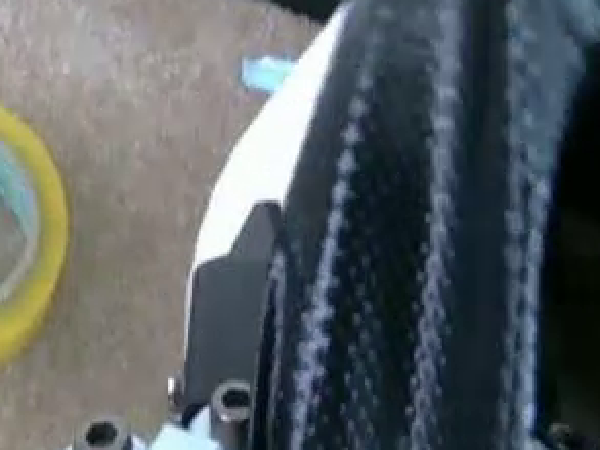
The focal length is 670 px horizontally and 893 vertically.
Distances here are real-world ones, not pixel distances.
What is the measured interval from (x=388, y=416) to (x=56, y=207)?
353mm

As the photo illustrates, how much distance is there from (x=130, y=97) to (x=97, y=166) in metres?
0.051

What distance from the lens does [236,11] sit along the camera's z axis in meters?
0.545

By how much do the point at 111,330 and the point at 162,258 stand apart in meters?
0.054

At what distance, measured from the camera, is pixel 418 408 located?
8.0 cm

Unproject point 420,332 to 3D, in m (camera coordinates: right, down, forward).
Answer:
(0.014, 0.010, 0.081)

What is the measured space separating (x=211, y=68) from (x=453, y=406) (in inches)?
18.22

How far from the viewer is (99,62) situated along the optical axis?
0.479 meters

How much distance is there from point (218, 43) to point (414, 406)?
47.2 cm

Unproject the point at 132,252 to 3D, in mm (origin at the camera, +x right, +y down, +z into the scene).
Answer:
(-116, 14, 451)

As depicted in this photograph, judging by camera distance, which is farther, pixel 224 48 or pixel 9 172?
pixel 224 48

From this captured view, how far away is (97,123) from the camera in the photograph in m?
0.466

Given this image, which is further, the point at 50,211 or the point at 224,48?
the point at 224,48

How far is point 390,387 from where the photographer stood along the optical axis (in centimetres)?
8.1

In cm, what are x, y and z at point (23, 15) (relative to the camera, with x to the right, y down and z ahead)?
(-20.0, -11.4, 46.2)

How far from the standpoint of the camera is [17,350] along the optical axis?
0.389 meters

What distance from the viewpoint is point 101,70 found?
0.478 meters

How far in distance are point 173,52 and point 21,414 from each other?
234 mm

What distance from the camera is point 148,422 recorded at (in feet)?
1.386

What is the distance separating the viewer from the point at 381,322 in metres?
0.081
